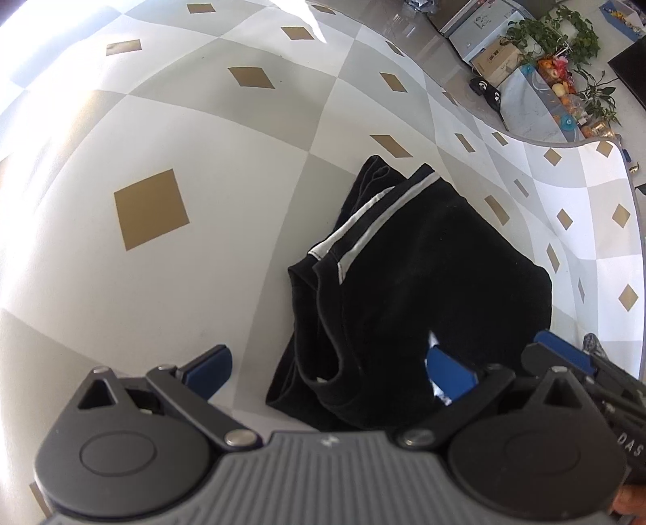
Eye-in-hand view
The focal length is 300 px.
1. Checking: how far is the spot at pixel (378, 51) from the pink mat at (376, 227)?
No pink mat visible.
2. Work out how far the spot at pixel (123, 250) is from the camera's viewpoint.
14.1 cm.
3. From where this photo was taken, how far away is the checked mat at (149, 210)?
15.6 cm.
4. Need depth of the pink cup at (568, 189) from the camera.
Not found.
